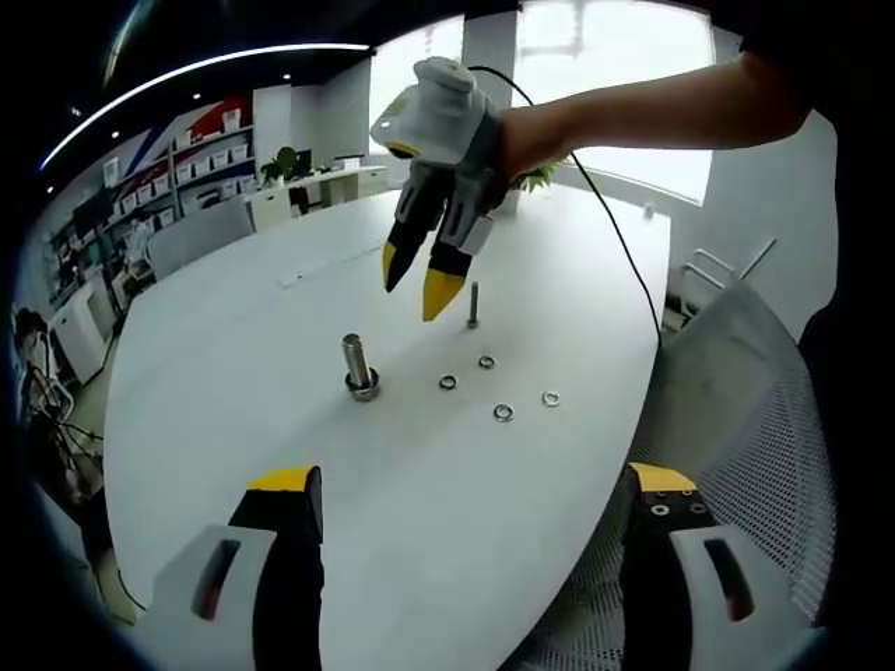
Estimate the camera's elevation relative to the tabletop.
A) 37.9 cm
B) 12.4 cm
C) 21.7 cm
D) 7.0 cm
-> C
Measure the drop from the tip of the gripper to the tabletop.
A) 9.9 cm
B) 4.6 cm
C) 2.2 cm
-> A
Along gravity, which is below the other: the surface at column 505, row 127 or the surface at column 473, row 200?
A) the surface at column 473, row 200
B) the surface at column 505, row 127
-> A
